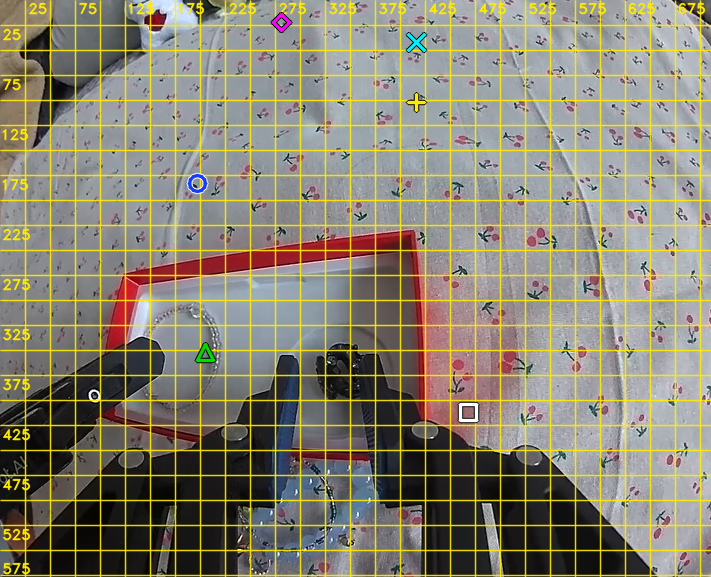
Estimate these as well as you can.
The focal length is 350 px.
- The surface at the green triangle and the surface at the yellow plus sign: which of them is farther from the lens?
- the surface at the yellow plus sign
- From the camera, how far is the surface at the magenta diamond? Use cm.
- 28.0cm
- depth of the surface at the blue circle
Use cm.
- 25.7cm
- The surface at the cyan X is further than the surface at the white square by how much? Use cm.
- 9.1cm
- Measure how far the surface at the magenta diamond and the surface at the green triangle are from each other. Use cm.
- 33.5cm
